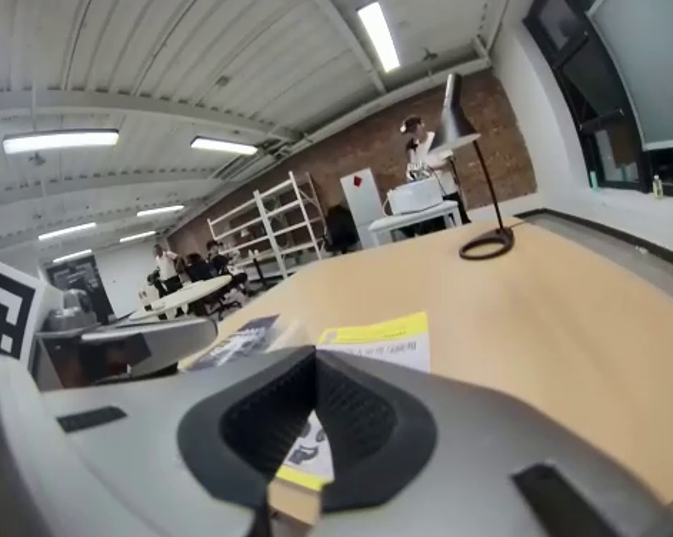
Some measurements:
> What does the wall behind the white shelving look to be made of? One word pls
brick
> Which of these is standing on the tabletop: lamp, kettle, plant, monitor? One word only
lamp
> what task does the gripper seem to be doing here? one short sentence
It seems to be reaching for or picking up the yellow-and-white book or booklet on the table.
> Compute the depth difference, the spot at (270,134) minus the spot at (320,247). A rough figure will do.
-1.0 metres
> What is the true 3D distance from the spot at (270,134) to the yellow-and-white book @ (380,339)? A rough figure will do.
3.9 metres
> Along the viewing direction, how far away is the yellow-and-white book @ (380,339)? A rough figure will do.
0.3 metres
